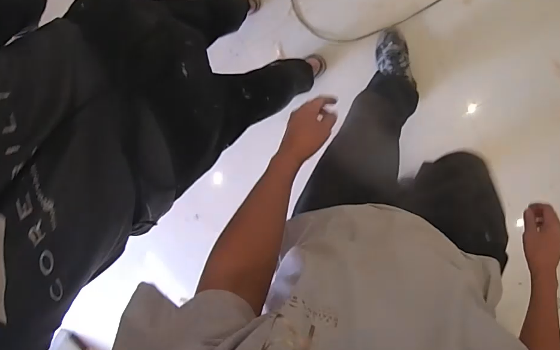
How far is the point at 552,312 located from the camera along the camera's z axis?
0.43 meters

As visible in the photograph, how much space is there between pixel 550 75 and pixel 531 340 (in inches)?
41.36

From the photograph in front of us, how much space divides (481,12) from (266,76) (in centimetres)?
77.5

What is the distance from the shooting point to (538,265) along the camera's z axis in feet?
1.59

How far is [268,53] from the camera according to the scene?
4.222ft

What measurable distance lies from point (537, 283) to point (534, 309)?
1.94 inches

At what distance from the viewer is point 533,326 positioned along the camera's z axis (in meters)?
0.43

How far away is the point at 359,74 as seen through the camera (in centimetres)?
122.3

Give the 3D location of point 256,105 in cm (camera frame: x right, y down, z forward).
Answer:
(-6.1, -16.8, 90.0)

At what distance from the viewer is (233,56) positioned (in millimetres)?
1344

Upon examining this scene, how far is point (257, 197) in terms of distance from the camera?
505 millimetres

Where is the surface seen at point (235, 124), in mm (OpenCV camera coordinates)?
(-102, -110, 826)

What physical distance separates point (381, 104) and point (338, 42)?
0.49m

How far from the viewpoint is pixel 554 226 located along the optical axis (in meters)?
0.51

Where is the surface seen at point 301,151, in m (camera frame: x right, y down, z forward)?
(0.032, -0.035, 0.565)

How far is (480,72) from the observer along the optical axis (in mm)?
1093
